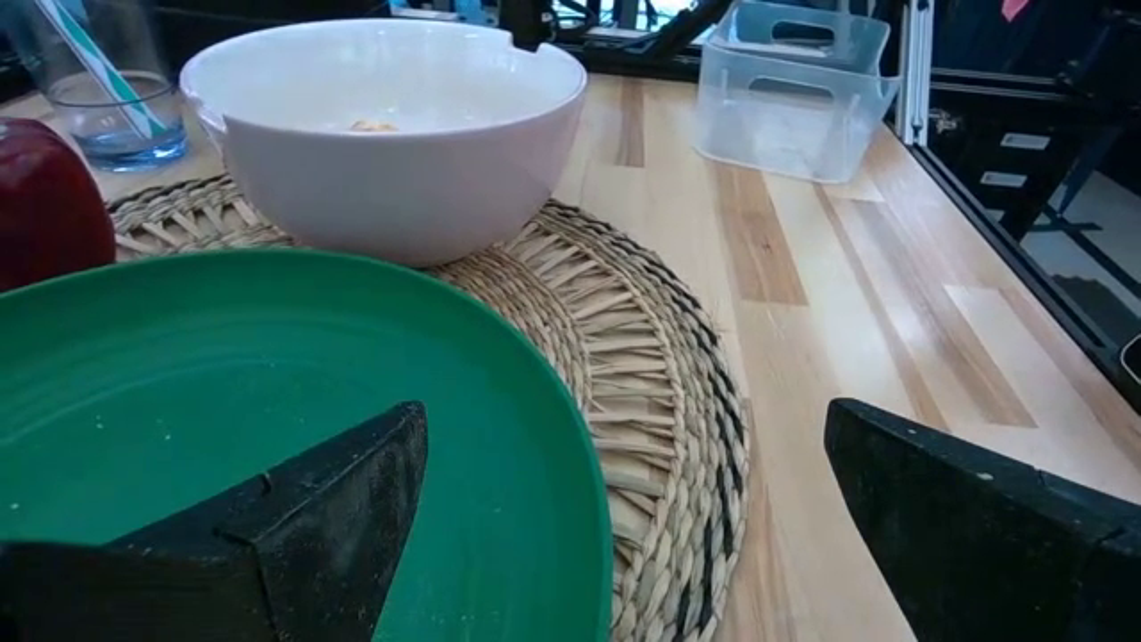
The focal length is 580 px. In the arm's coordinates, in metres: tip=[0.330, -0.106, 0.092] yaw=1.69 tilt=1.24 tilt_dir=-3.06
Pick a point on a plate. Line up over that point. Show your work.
Plate: pixel (268, 393)
Going straight down, the gripper lands at: (591, 594)
Gap right in the picture ~ -0.124 m
Gap up in the picture ~ 0.086 m
Picture right, in the arm's axes = (cos(yaw), sin(yaw)) = (cos(1.69), sin(1.69)) = (-0.119, 0.993)
Picture up, in the arm's axes = (-sin(yaw), cos(yaw)) = (-0.993, -0.119)
Move = gap right * picture right + gap up * picture up = -0.124 * (-0.119, 0.993) + 0.086 * (-0.993, -0.119) = (-0.071, -0.133) m
Target = tip + move = (0.330, -0.106) + (-0.071, -0.133) = (0.259, -0.239) m
Distance to move = sqrt((-0.071)**2 + (-0.133)**2) = 0.151 m
Lined up before moving (within 0.02 m)? 0.151 >= 0.02, so no
